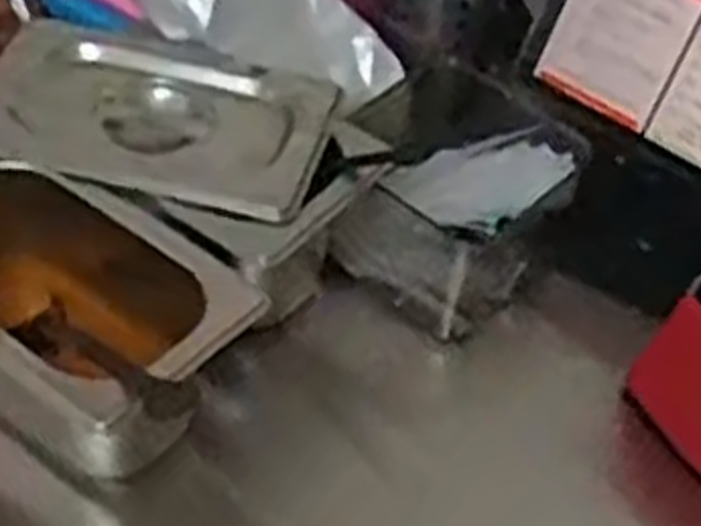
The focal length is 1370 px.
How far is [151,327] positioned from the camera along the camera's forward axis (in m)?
0.69

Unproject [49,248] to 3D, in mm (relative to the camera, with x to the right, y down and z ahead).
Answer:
(-149, -7, 687)

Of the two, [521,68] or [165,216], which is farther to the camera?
[521,68]

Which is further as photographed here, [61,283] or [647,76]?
[647,76]

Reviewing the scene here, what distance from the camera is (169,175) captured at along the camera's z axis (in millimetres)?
679

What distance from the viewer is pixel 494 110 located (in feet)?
2.47

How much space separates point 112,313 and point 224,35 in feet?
0.56

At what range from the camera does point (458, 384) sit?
2.492 feet

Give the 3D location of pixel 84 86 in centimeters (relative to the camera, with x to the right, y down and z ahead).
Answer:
(-13.7, -9.0, 71.5)

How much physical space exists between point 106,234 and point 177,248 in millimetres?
39

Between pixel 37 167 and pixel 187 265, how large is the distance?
0.09 meters

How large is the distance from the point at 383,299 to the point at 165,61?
173 mm

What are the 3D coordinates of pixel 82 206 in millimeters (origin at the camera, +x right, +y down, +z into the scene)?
(-130, -27, 670)

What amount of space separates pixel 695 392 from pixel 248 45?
306 mm

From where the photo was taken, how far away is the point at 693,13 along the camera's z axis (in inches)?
29.34

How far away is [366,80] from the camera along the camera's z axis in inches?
31.72

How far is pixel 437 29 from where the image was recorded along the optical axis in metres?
0.81

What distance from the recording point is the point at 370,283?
76.0 centimetres

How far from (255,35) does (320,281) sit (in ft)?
0.47

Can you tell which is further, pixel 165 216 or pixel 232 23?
pixel 232 23

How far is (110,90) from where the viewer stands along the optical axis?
2.343 feet
